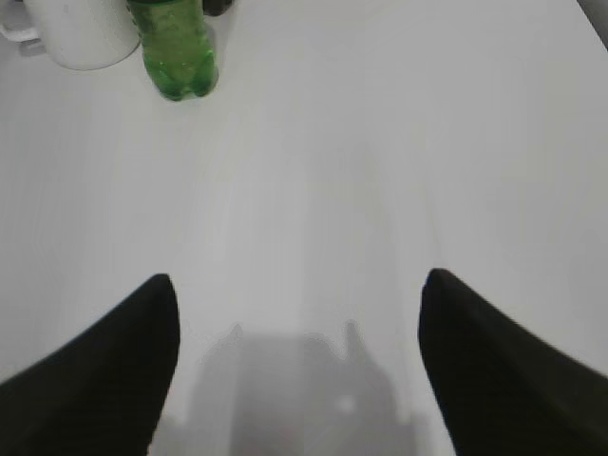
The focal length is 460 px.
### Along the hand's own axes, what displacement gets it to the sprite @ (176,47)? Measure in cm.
Shift 9.2 cm left, 3.8 cm up and 28.6 cm forward.

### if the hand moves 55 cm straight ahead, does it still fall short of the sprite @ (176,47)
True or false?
False

